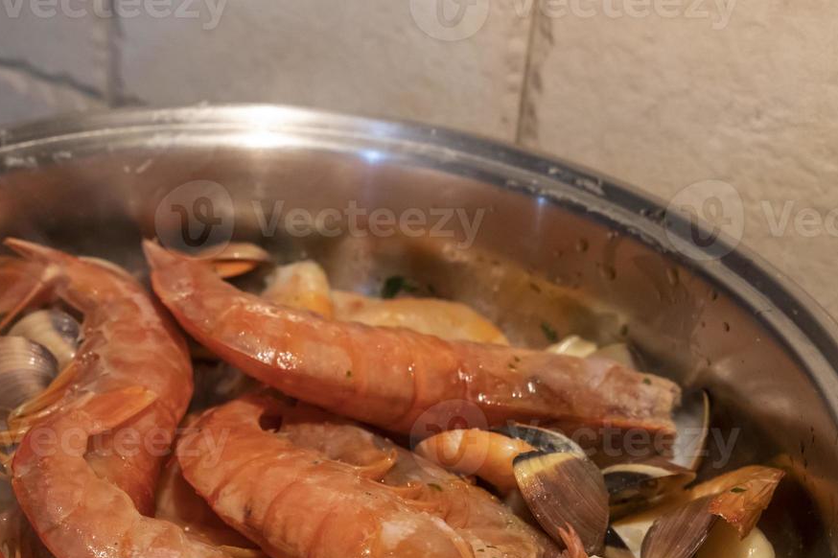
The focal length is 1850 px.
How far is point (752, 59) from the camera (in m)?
0.45
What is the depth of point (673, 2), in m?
0.45
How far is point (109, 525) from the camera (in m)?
0.40
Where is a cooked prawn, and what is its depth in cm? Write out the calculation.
Location: (404, 362)
Edges: (158, 294), (670, 421)
Span in the image = sqrt((670 - 158)**2 + (421 - 294)**2) = 528 px
True span ~ 12.6 cm
Depth = focal length * true span / span in the image = 1850 * 12.6 / 528 = 44.1 cm
